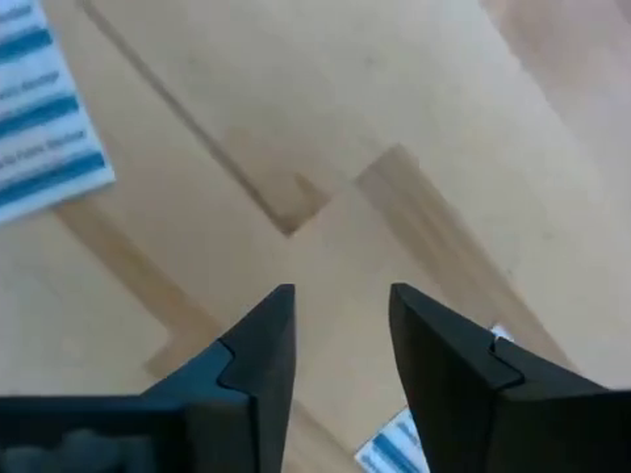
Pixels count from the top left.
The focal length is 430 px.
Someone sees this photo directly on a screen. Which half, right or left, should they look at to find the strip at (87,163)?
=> Left.
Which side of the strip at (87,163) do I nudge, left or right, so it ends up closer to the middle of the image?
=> Left.
